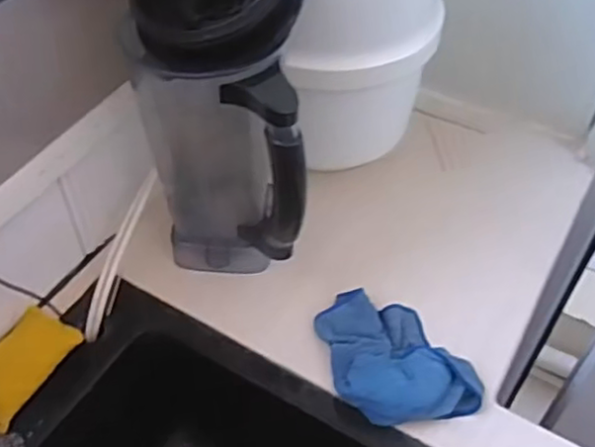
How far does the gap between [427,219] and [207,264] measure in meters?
0.286

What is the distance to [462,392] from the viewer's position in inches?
25.16

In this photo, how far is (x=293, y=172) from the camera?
58.3 centimetres

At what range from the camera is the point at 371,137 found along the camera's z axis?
2.764ft

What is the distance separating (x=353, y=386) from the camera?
62.6cm

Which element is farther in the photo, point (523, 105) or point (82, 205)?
point (523, 105)

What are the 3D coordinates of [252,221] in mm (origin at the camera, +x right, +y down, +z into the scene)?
(-47, -3, 701)

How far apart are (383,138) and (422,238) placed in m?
0.134

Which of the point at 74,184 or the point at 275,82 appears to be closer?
the point at 275,82

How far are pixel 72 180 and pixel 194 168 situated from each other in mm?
137

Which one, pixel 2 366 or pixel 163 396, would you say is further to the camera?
pixel 163 396

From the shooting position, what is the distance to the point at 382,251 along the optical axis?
82.4cm

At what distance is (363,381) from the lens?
2.059 ft

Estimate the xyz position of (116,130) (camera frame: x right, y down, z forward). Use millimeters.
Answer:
(-187, -97, 697)

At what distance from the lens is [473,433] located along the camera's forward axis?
0.631 metres

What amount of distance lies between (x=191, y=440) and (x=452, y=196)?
0.435 m

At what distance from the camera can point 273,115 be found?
1.791 feet

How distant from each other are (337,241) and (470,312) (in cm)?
18.0

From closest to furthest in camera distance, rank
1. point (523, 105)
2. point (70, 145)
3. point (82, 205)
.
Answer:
point (70, 145)
point (82, 205)
point (523, 105)

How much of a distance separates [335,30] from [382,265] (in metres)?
0.278

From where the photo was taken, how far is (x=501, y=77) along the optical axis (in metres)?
0.896

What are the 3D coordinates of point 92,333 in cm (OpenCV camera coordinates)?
(-21.3, 11.5, 70.2)

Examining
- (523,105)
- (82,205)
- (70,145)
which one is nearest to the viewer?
(70,145)
